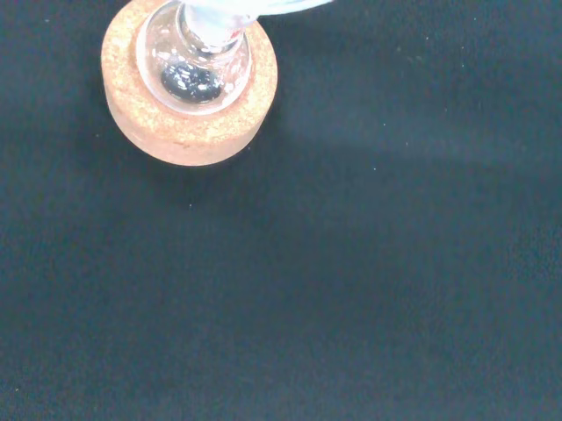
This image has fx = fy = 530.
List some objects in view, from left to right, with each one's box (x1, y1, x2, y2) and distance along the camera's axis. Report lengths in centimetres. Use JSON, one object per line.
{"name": "cork ring stand", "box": [101, 0, 277, 166], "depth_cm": 23.1}
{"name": "round glass flask", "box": [136, 0, 257, 115], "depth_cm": 22.7}

